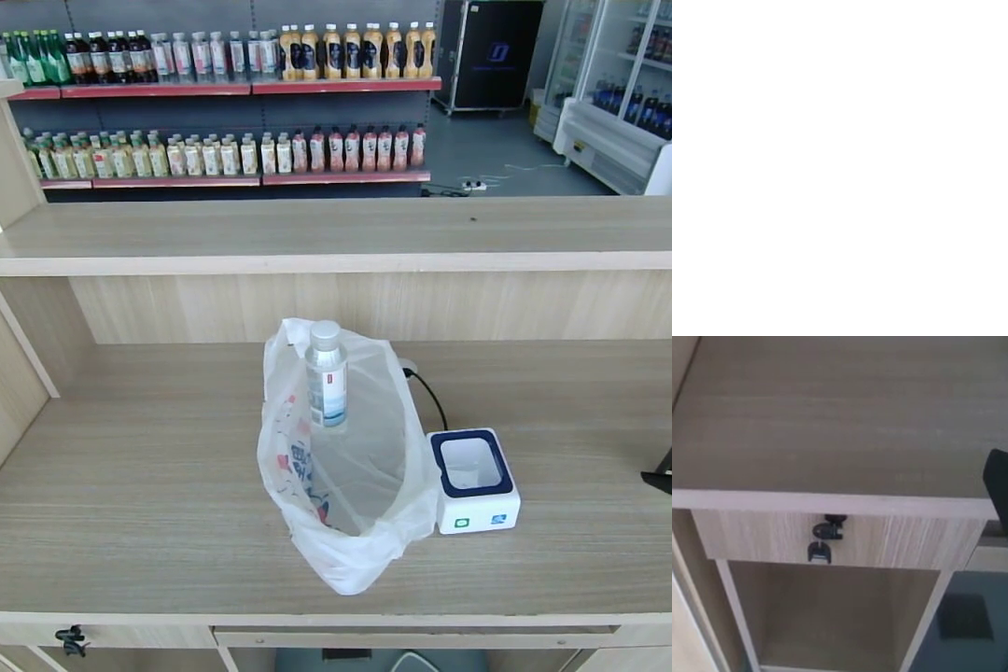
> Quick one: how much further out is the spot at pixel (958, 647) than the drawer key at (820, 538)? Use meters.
Around 0.57 m deeper.
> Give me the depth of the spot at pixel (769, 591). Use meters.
It's roughly 0.91 m from the lens.
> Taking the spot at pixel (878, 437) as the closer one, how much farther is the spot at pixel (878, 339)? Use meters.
0.10 m, approximately.
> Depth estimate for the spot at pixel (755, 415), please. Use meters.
It's 0.45 m away.
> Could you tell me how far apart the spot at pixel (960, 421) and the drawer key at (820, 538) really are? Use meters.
approx 0.18 m
